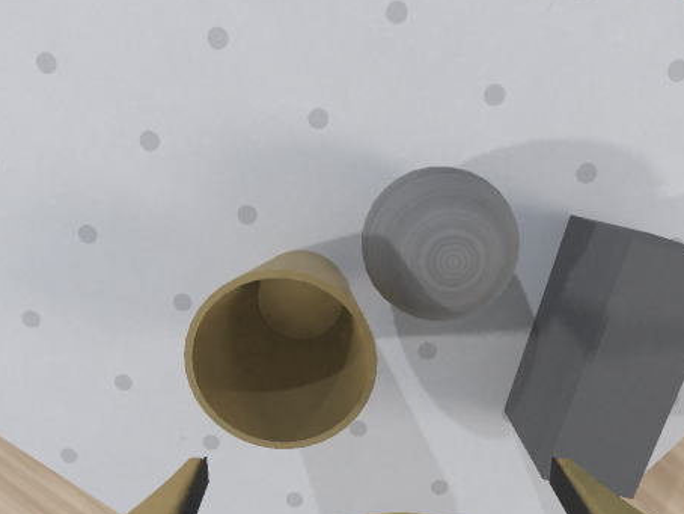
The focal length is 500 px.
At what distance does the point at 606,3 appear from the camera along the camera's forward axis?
0.740 ft

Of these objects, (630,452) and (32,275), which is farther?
(32,275)

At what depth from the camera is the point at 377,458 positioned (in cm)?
28.1

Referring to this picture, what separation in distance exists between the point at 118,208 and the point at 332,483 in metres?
0.19

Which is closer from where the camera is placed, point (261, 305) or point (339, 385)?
point (339, 385)

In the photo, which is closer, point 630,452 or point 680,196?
point 630,452

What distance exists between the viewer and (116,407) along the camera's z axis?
27.6 cm

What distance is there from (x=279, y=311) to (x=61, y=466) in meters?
0.16

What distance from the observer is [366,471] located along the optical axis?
0.28 metres

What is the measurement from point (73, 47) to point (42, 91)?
26 mm

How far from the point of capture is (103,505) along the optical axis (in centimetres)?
29.2

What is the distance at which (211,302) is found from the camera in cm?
17.7

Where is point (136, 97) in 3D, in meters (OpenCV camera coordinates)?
(-0.099, -0.077, 0.238)

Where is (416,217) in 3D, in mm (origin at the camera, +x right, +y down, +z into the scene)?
(28, -15, 189)

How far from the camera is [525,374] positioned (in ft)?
0.84

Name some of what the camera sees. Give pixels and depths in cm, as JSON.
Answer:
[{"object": "cup", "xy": [282, 353], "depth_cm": 24.5}, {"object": "ball", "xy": [440, 243], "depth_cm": 18.5}, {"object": "block", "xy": [610, 350], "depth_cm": 20.1}]

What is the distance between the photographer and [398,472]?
11.12 inches
